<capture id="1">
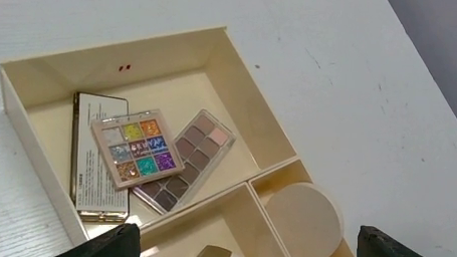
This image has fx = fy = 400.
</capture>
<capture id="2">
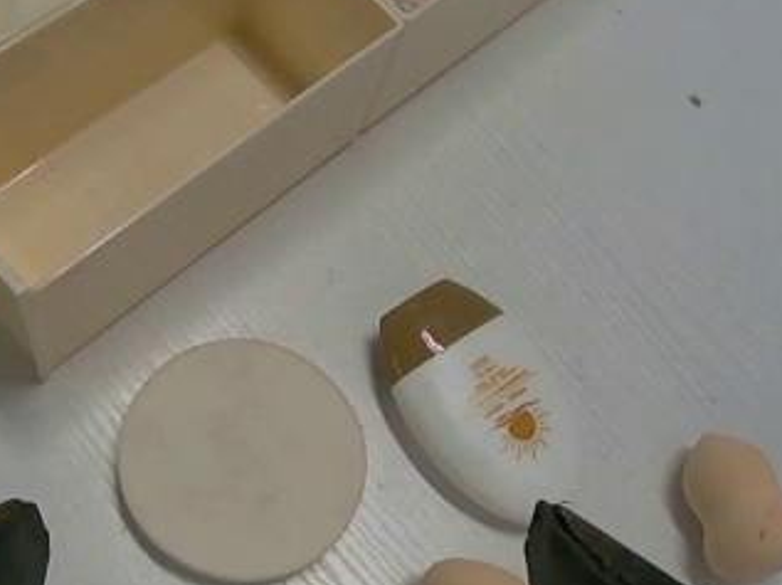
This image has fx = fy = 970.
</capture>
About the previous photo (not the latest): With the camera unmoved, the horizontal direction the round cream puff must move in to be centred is left.
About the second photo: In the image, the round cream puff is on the left.
